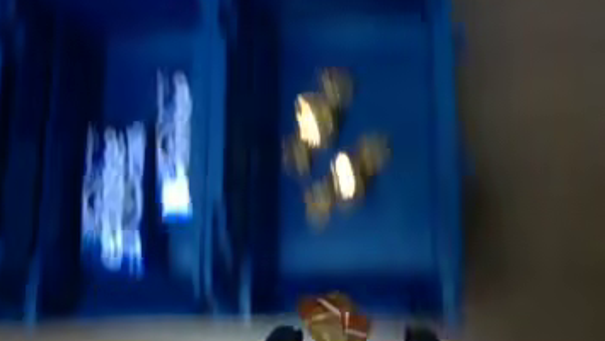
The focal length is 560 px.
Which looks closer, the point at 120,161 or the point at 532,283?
the point at 532,283

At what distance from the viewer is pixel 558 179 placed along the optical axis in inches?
10.88

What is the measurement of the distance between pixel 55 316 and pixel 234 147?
12.0 cm

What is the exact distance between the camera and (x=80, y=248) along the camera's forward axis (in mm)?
292

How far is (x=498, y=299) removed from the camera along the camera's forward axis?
272 millimetres

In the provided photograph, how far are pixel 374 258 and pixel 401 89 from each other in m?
0.091

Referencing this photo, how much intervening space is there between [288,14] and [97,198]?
0.445 feet

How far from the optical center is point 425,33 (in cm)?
29.9

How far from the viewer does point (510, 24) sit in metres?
0.296

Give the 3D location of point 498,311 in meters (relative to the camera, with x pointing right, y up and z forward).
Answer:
(0.098, -0.070, 0.271)

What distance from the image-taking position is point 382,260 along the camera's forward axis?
0.283 m

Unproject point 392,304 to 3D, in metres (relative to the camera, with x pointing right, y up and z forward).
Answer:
(0.042, -0.061, 0.254)

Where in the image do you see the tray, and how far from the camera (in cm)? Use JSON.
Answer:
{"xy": [443, 104], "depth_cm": 20.9}

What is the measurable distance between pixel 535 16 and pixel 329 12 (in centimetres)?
11.4

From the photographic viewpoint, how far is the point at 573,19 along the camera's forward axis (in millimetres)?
290

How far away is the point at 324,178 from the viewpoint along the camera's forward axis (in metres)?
0.296

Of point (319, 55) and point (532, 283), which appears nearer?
point (532, 283)
